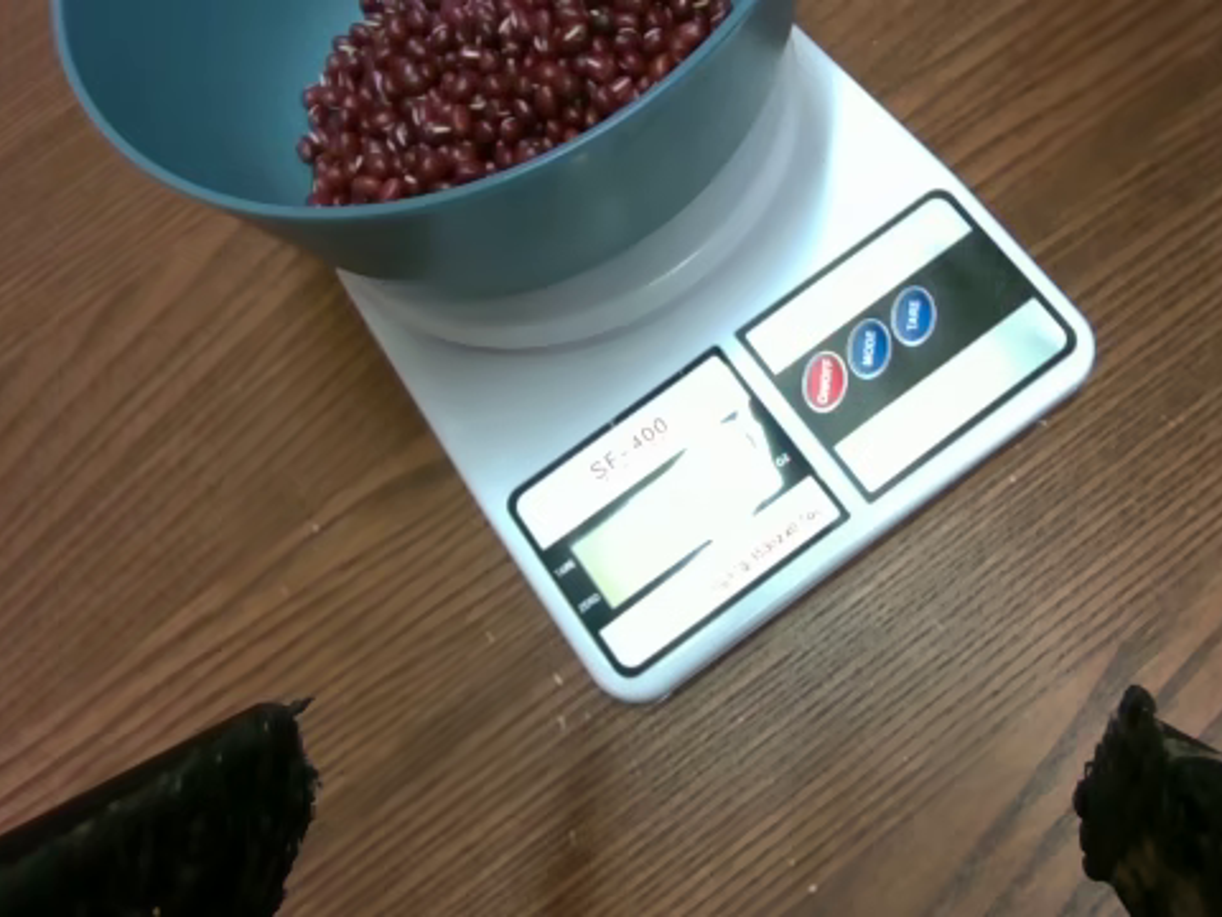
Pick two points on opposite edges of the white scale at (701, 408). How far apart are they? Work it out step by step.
Physical size ~ 15.0 cm
Edges: (480, 503), (953, 179)
Size in the image = sqrt((953 - 480)**2 + (503 - 179)**2) = 573 px
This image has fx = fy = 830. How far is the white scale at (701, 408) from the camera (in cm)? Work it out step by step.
Depth = focal length * physical size / size in the image = 830 * 15.0 / 573 = 21.7 cm
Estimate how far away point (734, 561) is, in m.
0.201
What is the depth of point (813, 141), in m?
0.226
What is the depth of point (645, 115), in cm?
14.1
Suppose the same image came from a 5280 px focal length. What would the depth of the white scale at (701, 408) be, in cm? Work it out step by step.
Depth = focal length * physical size / size in the image = 5280 * 15.0 / 573 = 138.2 cm
